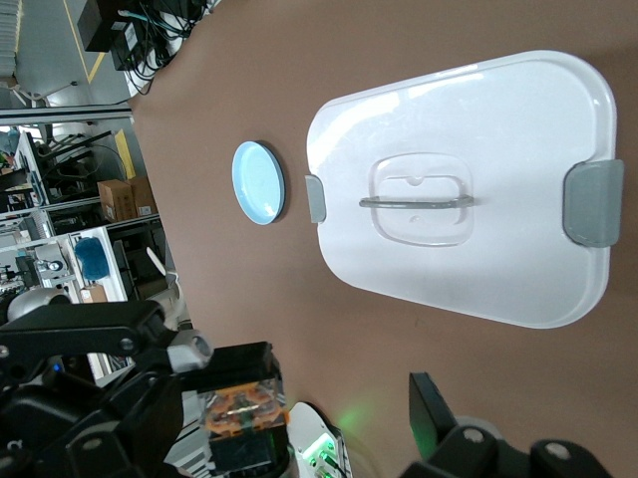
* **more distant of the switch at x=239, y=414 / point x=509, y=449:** The switch at x=239, y=414.
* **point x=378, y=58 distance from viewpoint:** 55.8 cm.
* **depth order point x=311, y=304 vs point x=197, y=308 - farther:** Point x=197, y=308.
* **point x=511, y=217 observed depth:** 33.5 cm.
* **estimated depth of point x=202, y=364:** 16.2 cm.
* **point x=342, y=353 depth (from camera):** 81.2 cm.
